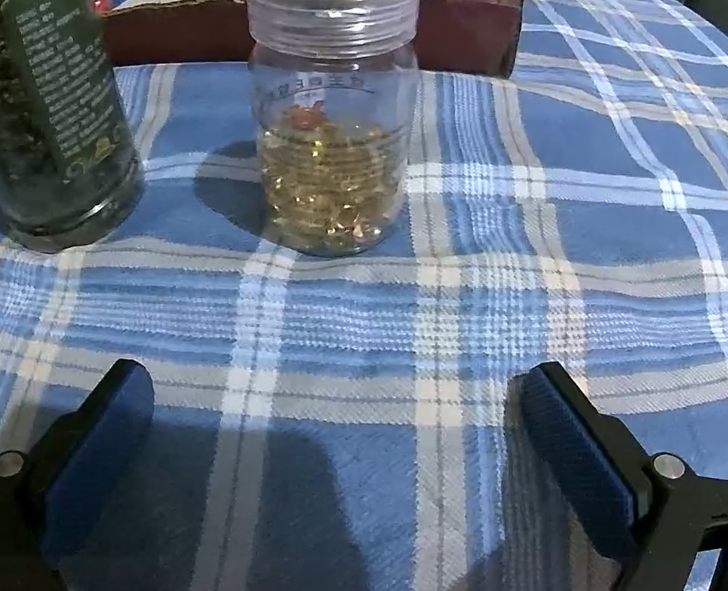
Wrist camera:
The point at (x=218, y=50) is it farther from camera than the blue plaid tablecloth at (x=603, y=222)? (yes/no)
yes
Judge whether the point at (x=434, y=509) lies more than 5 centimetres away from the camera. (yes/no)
yes
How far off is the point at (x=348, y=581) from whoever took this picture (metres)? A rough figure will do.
0.09 metres
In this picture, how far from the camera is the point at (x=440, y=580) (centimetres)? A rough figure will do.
9 centimetres
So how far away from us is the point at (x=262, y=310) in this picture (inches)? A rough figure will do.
5 inches
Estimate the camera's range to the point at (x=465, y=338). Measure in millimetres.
123 millimetres
